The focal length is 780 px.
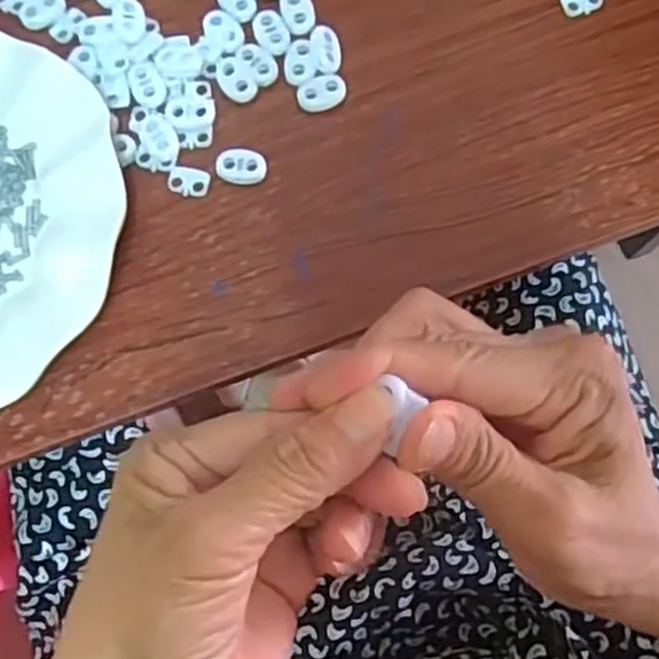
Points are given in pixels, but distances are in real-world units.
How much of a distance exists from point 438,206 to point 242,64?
0.11 meters

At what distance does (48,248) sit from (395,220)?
0.16 meters

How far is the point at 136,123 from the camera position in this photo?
36.4cm

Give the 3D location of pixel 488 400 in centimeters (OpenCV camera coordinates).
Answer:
(4.5, 2.0, 22.0)

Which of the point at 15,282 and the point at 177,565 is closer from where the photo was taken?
the point at 177,565

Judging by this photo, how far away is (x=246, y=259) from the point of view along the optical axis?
1.172ft

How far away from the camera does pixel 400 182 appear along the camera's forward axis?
0.36 meters

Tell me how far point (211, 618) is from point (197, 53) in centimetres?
27.1

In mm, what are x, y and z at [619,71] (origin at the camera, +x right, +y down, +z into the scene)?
(137, -121, 367)

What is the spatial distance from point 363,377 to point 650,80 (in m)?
0.24

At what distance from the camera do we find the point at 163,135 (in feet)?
1.18

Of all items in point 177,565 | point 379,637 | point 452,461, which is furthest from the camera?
point 379,637

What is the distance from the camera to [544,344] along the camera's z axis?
230 millimetres

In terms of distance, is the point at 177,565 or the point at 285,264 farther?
the point at 285,264

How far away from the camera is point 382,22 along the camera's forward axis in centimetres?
37.5

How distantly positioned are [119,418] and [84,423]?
0.050 feet

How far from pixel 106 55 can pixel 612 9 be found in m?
0.24

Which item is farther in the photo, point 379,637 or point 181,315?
point 379,637

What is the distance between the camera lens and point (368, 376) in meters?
0.21

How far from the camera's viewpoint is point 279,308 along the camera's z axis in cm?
35.3

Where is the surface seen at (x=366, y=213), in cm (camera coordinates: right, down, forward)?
(1.7, -5.3, 36.0)

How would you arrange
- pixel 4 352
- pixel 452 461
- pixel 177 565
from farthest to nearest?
pixel 4 352
pixel 452 461
pixel 177 565

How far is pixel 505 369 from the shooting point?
0.22 metres
